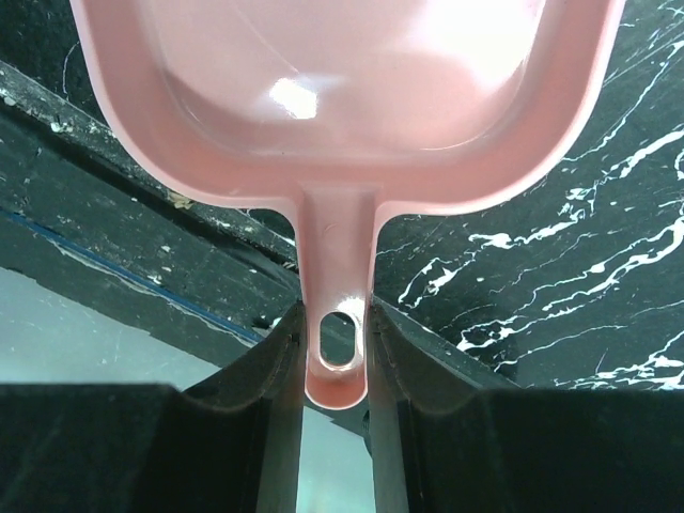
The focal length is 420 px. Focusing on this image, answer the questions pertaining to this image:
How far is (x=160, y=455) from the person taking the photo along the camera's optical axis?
0.114 ft

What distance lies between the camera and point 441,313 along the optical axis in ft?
0.850

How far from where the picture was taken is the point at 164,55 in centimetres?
13.3

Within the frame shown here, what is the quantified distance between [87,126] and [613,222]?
0.254 meters

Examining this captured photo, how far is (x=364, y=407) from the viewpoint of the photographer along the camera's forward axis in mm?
357

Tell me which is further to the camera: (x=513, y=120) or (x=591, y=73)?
(x=513, y=120)

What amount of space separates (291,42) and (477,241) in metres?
0.132

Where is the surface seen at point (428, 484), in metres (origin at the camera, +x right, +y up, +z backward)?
(0.012, -0.032, -0.059)

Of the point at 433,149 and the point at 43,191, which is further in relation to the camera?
the point at 43,191

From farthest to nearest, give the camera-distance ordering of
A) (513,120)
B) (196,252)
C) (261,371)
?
(196,252) → (513,120) → (261,371)

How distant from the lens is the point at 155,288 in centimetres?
27.4

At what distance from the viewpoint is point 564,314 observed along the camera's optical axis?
0.812 ft

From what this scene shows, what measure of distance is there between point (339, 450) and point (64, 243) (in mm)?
324

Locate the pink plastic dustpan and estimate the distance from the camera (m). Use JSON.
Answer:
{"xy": [353, 96], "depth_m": 0.141}

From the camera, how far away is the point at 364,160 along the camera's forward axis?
0.146 m

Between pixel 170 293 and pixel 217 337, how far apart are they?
0.160 ft

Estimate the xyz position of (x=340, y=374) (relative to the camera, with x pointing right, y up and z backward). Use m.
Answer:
(-0.001, -0.043, -0.157)

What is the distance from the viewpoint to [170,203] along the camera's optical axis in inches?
9.01
